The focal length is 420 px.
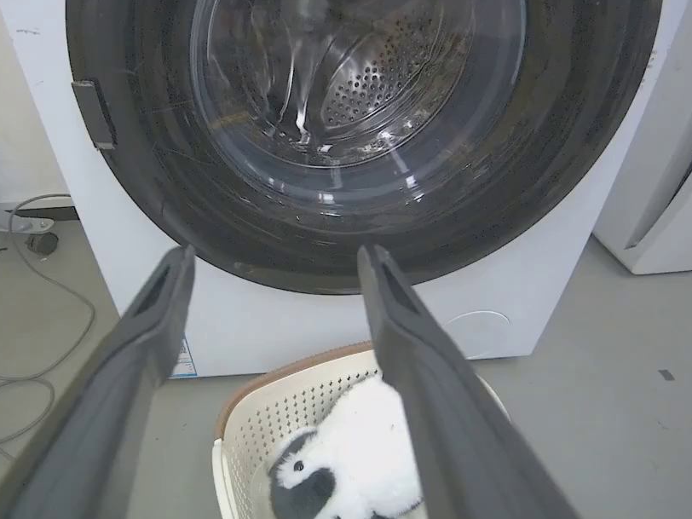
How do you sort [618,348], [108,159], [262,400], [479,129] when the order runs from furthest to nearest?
1. [618,348]
2. [262,400]
3. [479,129]
4. [108,159]

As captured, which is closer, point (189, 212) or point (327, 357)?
point (189, 212)

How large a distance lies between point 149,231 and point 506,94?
1.311ft

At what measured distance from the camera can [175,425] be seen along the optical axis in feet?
2.004

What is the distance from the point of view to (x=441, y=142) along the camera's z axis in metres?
0.467

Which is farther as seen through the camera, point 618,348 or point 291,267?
point 618,348

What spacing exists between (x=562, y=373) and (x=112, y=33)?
2.530 ft

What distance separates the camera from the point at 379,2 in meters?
0.386

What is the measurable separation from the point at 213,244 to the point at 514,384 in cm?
52.8

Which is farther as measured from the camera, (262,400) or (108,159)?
(262,400)

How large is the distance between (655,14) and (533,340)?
467 mm

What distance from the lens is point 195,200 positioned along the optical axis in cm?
40.7

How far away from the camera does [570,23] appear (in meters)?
0.355

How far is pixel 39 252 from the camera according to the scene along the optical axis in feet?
2.927

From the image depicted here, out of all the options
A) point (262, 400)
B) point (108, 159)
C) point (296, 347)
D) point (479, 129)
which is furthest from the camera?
point (296, 347)

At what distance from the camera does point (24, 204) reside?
0.941m

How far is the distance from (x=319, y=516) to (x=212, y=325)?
0.262 meters

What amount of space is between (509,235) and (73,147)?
0.462 metres

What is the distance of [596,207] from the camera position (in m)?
0.524

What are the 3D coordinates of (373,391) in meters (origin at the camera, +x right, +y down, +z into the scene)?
(0.032, 0.163, 0.535)

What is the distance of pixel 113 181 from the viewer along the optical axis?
1.319 ft

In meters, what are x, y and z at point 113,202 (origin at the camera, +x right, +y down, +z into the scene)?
(-0.252, -0.061, 0.419)

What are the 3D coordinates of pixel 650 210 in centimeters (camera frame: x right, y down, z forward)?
(56.0, -9.1, 83.2)
